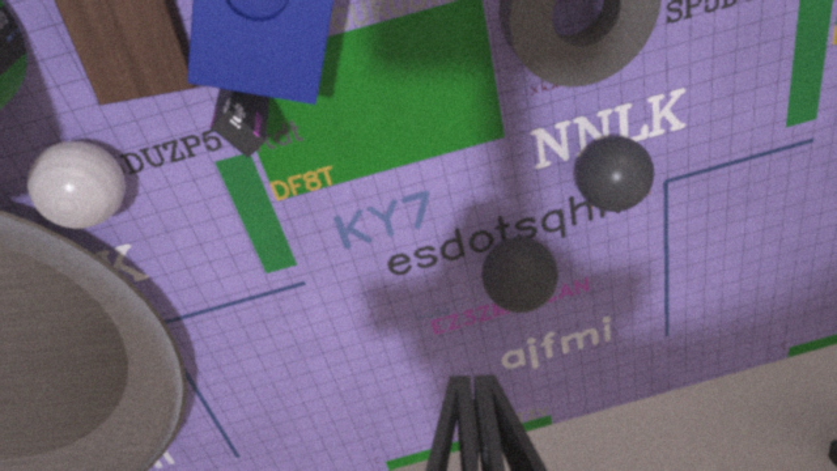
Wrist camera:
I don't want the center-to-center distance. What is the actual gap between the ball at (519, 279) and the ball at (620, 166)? 34 millimetres
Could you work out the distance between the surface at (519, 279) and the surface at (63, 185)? 222 millimetres
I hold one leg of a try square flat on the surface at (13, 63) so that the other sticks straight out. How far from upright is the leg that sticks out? 90°
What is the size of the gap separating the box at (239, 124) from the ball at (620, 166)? 159 millimetres
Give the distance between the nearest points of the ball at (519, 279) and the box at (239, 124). 145 millimetres
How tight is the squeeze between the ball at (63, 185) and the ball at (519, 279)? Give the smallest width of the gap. 188 millimetres
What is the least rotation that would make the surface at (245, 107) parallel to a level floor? 90°
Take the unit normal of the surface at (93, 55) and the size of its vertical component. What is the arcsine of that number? 90°
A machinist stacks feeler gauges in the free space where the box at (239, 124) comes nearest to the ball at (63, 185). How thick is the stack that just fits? 60 millimetres
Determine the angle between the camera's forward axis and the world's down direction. 35°
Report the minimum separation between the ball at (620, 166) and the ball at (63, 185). 223 millimetres
